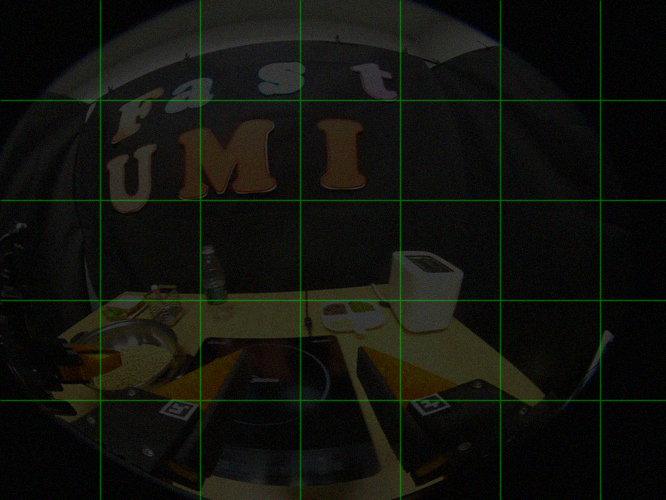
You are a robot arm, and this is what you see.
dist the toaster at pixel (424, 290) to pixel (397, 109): 0.802 m
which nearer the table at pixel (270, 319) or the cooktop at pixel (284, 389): The cooktop
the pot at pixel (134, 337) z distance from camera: 0.310 m
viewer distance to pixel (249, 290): 0.778 m
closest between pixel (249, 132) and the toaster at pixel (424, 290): The toaster at pixel (424, 290)
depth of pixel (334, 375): 0.286 m
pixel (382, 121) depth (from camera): 0.718 m
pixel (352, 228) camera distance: 0.783 m
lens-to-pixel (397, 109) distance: 0.714 m
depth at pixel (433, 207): 0.802 m
